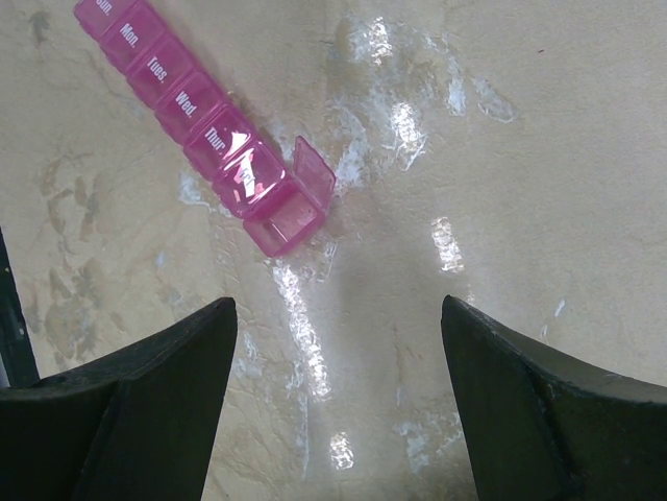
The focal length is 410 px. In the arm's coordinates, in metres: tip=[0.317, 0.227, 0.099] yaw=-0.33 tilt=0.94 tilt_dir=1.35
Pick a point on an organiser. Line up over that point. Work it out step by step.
Organiser: at (198, 115)
Going straight down, the gripper lands at: (362, 296)
Gap right in the image ≈ -0.090 m
Gap up in the image ≈ 0.101 m
Image right, in the arm's axes = (cos(yaw), sin(yaw)) = (cos(-0.33), sin(-0.33)) = (0.946, -0.324)
Image up, in the arm's axes = (-sin(yaw), cos(yaw)) = (0.324, 0.946)
Move = gap right × image right + gap up × image up = -0.090 × (0.946, -0.324) + 0.101 × (0.324, 0.946) = (-0.052, 0.125) m
Goal = tip + move = (0.317, 0.227) + (-0.052, 0.125) = (0.265, 0.352) m
Distance to move = √((-0.052)² + 0.125²) = 0.135 m
Already lined up (within 0.02 m)? 0.135 ≥ 0.02, so no
